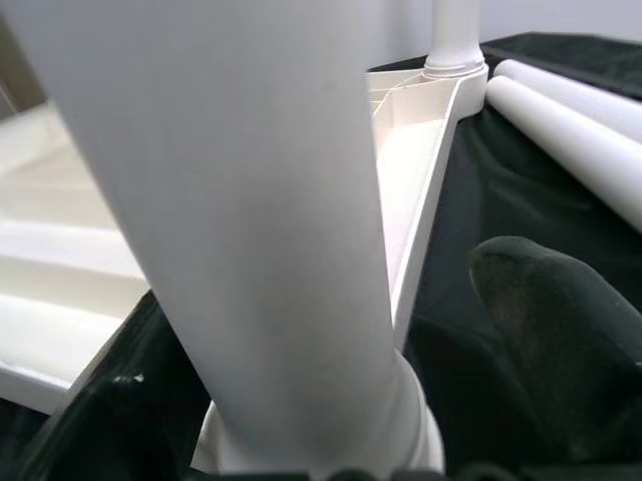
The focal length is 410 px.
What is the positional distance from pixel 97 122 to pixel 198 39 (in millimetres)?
24

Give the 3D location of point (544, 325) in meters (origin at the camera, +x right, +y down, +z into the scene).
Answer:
(0.039, 0.016, 0.071)

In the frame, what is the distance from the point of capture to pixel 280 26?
6.8 cm

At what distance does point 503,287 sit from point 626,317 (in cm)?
2.1

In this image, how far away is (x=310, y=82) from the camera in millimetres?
72

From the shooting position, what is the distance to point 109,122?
0.073 m

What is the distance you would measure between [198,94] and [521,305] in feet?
0.231

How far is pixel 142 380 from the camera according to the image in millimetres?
60

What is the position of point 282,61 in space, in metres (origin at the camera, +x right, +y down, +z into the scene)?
(-0.007, -0.030, 0.071)

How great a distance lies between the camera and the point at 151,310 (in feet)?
0.219

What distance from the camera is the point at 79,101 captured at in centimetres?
7.2

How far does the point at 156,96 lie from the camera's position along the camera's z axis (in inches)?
2.83

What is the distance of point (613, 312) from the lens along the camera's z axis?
0.065 m

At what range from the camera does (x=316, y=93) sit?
0.073 m

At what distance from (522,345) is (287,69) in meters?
0.066

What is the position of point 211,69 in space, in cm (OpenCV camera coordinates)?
(-1.9, -2.9, 7.0)

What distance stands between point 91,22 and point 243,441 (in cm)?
7.4
